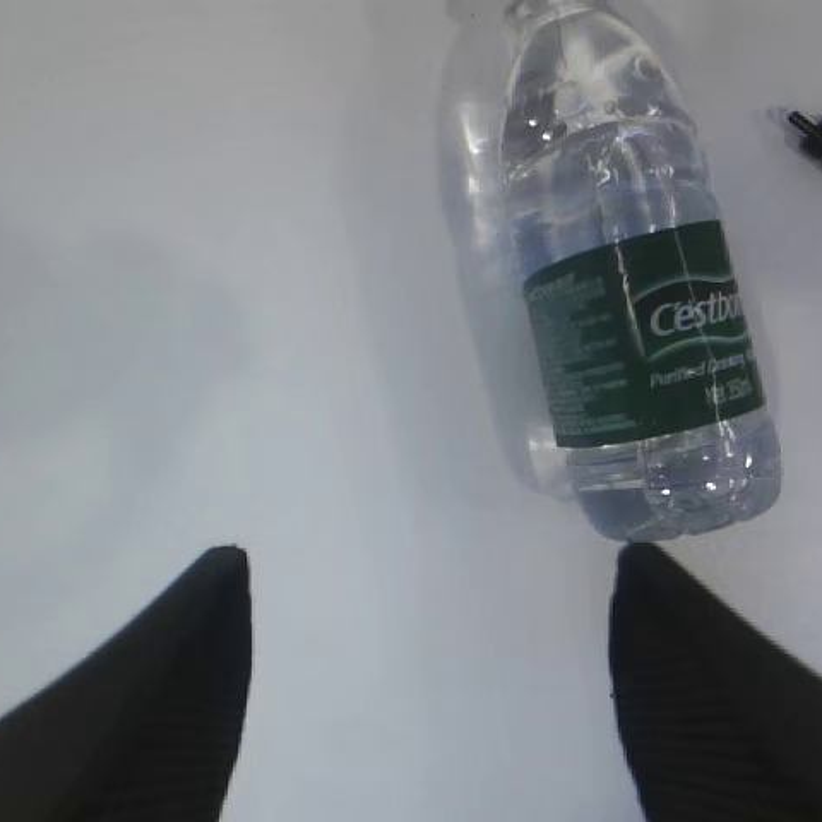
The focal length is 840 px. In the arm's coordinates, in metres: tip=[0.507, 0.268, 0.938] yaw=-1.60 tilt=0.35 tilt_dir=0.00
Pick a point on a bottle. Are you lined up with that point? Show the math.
Bottle: pixel (648, 363)
Going straight down, the gripper lands at: (428, 467)
Gap right in the picture ~ 0.059 m
Gap up in the picture ~ 0.036 m
Picture right, in the arm's axes = (cos(yaw), sin(yaw)) = (cos(-1.60), sin(-1.60)) = (-0.029, -1.000)
Picture up, in the arm's axes = (-sin(yaw), cos(yaw)) = (1.000, -0.029)
Move = gap right * picture right + gap up * picture up = 0.059 * (-0.029, -1.000) + 0.036 * (1.000, -0.029) = (0.034, -0.060) m
Target = tip + move = (0.507, 0.268) + (0.034, -0.060) = (0.541, 0.208) m
Length of the move = sqrt(0.034**2 + (-0.060)**2) = 0.069 m
Lined up (within 0.02 m)? 0.069 >= 0.02, so no
